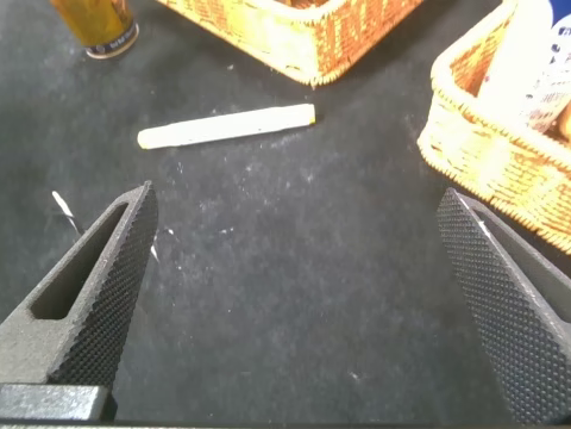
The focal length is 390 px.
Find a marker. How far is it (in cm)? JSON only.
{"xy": [226, 125], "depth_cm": 32.6}
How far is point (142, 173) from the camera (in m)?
0.332
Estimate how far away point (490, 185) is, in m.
0.245
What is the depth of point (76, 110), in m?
0.390
